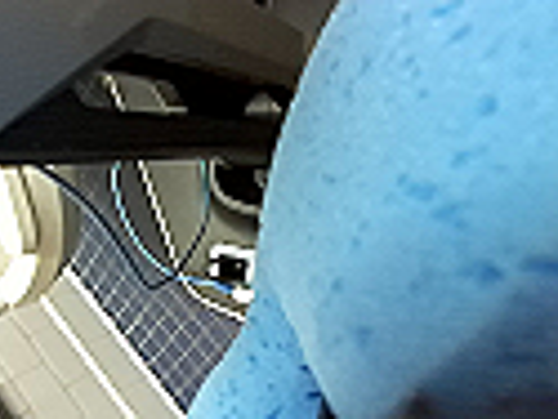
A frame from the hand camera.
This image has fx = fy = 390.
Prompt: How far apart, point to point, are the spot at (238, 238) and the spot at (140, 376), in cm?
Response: 79.1

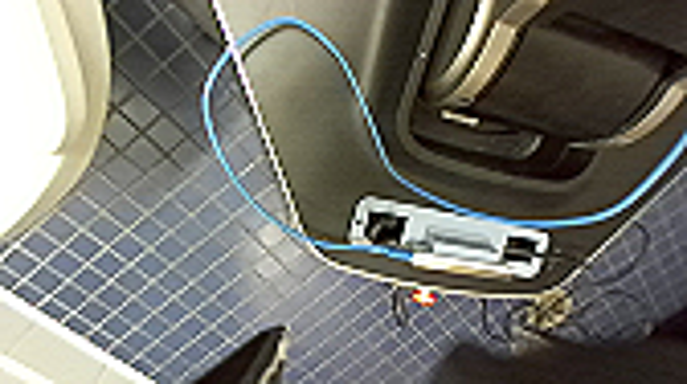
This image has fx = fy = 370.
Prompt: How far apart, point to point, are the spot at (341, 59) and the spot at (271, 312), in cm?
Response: 62.8

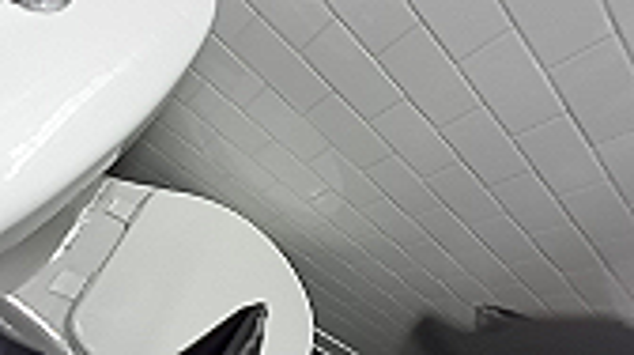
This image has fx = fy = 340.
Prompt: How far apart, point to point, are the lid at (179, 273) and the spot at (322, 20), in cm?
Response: 48.5

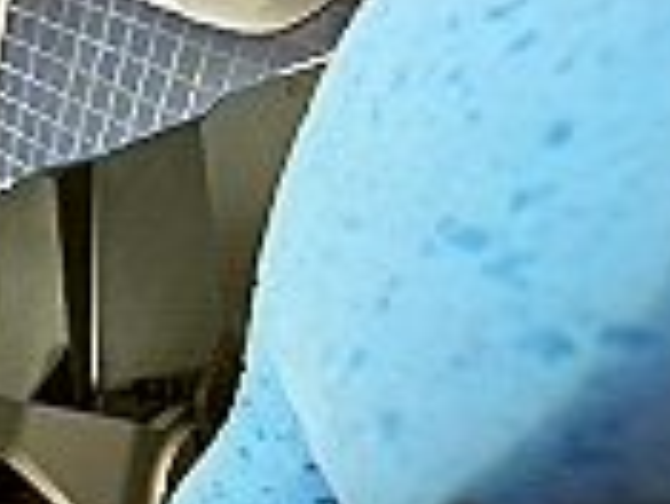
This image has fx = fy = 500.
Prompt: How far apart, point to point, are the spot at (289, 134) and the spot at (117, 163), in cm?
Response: 22.5

